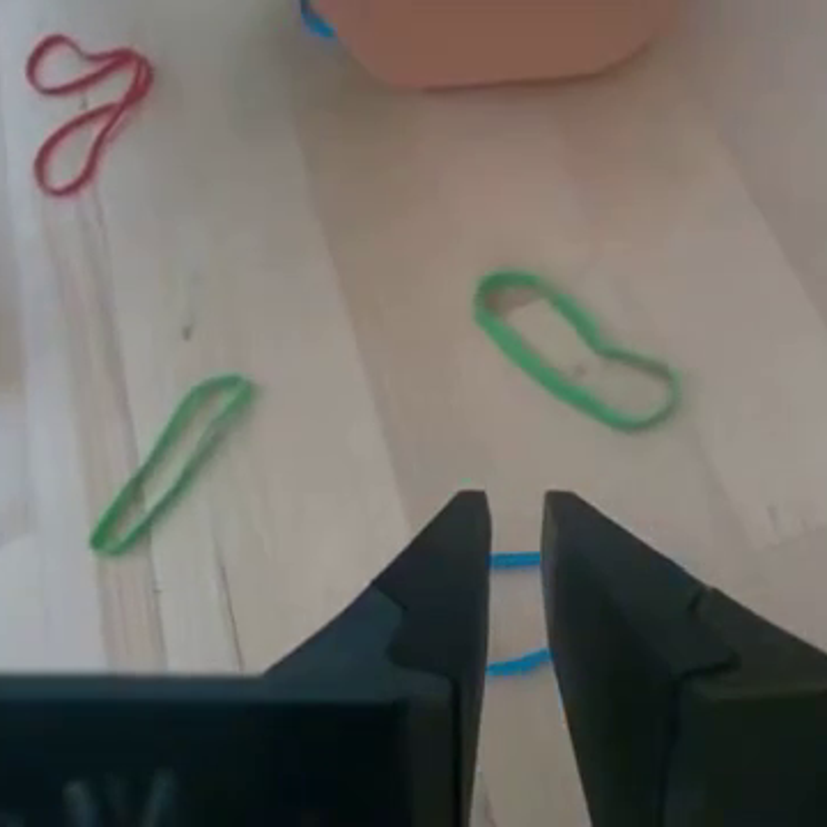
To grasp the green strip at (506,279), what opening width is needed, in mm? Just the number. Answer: 26
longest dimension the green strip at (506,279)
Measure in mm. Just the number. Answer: 77
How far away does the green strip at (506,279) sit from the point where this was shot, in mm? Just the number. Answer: 257
